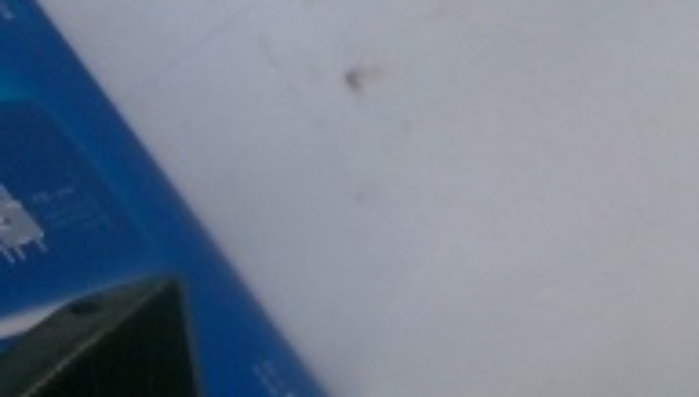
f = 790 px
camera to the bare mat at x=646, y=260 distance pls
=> Around 11.2 in.
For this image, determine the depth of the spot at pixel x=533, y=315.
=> Around 11.6 in.
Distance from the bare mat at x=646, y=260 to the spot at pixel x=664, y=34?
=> Around 3.2 in.
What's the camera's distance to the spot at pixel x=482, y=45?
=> Around 11.1 in.
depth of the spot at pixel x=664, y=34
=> Around 10.6 in.
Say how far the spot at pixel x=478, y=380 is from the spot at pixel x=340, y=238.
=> Around 3.0 in.
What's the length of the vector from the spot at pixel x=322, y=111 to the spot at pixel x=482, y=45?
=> Around 2.5 in.
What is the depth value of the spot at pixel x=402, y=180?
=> Around 11.6 in.
